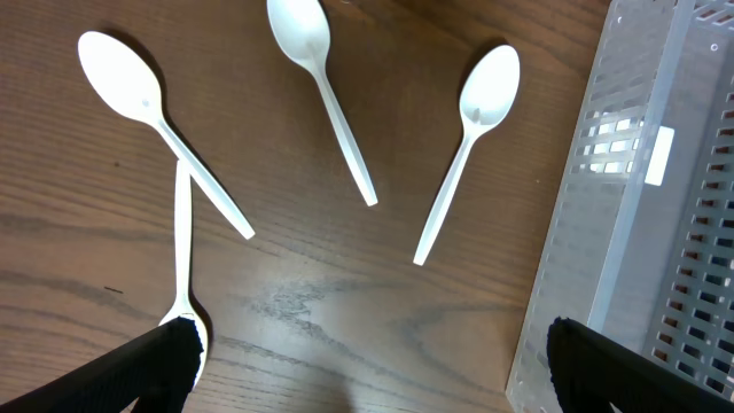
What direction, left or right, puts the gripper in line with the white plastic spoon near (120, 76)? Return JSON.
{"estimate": "left"}
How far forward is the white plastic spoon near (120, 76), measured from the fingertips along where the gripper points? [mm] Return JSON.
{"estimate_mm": 190}
